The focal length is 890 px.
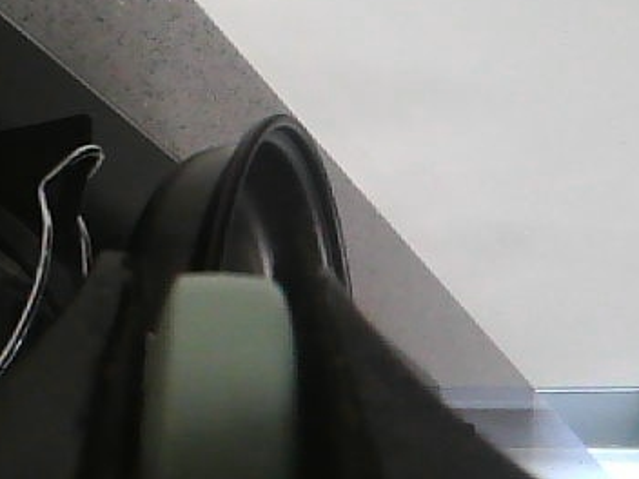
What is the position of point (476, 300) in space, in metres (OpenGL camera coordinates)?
(0.158, -0.060, -0.950)

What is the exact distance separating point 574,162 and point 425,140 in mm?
103

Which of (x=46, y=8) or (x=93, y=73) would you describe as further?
(x=93, y=73)

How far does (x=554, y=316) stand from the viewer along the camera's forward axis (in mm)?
977

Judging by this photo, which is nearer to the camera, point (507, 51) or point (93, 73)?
point (93, 73)

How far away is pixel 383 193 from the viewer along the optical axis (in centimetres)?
71.2

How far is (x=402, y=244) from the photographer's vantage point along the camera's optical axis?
80.5 centimetres

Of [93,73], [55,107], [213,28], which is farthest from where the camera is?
[213,28]

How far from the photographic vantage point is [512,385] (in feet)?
3.820

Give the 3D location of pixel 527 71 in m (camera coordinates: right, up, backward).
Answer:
(0.121, 0.098, -0.527)

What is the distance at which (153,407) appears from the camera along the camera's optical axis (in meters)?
0.094

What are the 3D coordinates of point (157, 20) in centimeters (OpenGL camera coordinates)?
(-8.3, 11.2, -44.6)

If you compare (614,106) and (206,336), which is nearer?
(206,336)

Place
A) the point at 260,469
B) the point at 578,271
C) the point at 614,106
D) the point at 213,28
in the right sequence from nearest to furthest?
1. the point at 260,469
2. the point at 213,28
3. the point at 614,106
4. the point at 578,271

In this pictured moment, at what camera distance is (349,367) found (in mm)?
93

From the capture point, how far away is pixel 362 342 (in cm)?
9.9

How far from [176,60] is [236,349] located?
386 mm

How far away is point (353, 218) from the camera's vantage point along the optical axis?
0.695 m

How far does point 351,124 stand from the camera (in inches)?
23.89

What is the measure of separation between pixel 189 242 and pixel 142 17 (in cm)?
26.3

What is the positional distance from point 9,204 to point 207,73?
0.221 m

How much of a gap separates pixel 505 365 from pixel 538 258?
0.350 meters

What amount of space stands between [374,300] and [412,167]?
4.54 inches
